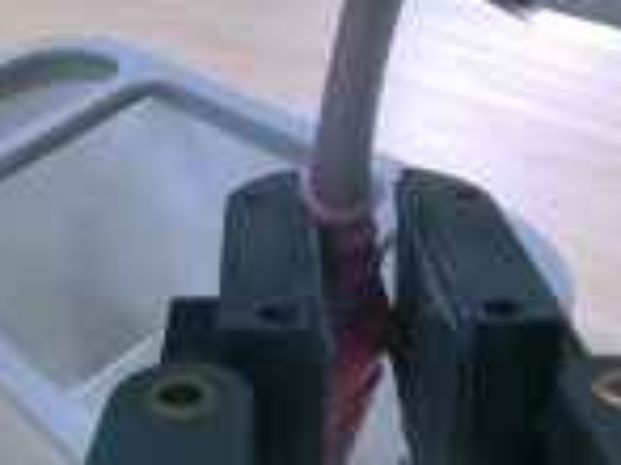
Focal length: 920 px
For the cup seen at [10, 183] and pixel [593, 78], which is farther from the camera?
pixel [593, 78]

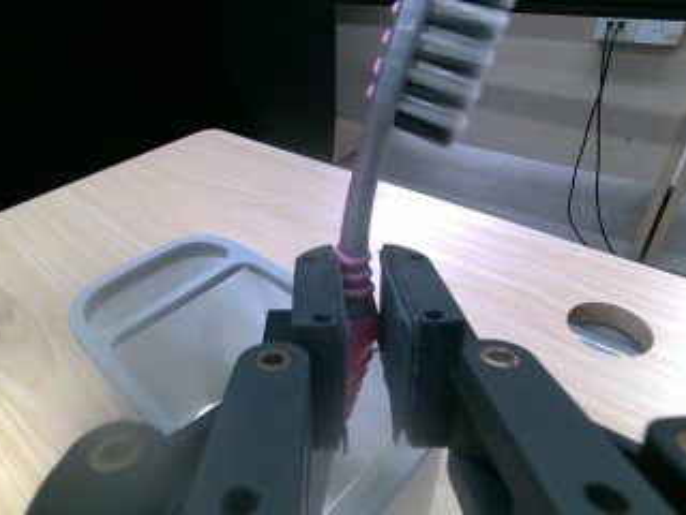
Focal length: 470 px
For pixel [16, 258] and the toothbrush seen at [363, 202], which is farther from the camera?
pixel [16, 258]

